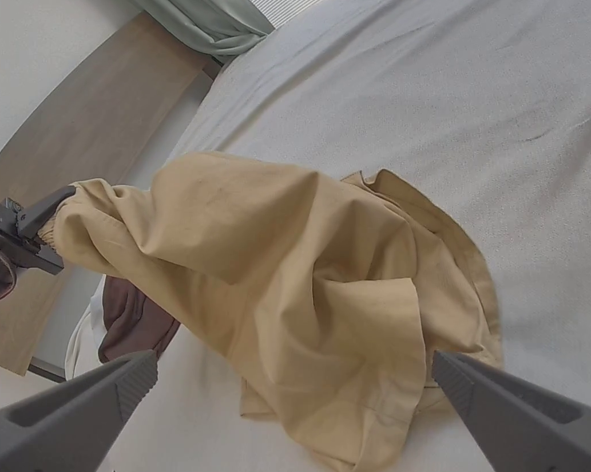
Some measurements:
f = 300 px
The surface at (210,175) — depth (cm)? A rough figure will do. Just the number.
21
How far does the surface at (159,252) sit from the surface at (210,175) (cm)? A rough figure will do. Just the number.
7
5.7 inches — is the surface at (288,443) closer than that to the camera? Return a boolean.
False
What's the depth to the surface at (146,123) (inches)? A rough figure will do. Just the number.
40
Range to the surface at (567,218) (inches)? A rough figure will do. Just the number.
6
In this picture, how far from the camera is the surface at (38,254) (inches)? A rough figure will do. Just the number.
10
